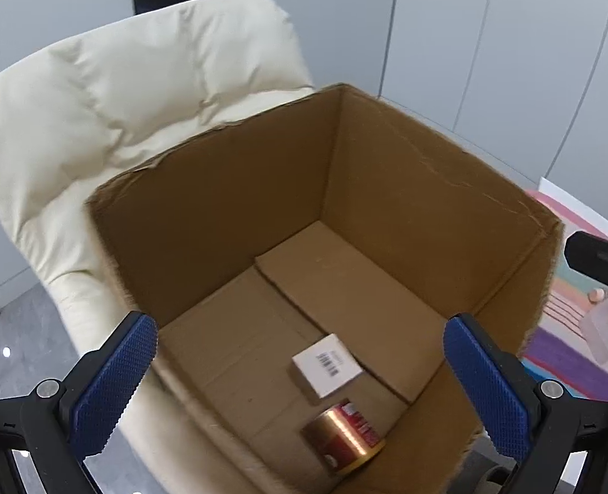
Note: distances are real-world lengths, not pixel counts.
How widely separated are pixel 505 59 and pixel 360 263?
1.136m

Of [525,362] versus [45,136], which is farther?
[525,362]

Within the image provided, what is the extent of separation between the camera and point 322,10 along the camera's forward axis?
0.989 metres

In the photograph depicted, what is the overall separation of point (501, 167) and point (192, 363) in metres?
1.416

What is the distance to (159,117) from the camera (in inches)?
16.01

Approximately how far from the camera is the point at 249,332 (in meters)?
0.384

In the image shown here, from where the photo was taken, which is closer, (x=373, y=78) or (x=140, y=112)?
(x=140, y=112)

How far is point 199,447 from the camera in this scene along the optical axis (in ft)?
0.707

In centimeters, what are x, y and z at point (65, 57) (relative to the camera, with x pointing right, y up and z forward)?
(-28.7, 22.0, 28.8)

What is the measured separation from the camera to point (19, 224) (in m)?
0.268

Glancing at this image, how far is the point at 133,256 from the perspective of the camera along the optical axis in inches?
10.72

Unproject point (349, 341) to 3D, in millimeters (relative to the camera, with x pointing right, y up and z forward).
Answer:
(52, -110, 383)

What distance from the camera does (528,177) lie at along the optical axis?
119.2cm

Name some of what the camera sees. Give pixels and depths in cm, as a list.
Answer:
- barcode (327,366): 31.9 cm
- cream padded chair (124,103): 36.0 cm
- open cardboard box (413,175): 34.6 cm
- striped cloth (575,342): 34.0 cm

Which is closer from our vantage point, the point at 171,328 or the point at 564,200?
the point at 171,328

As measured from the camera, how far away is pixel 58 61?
28.1cm

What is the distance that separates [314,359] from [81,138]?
1.163 ft

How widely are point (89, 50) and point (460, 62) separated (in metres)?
1.341
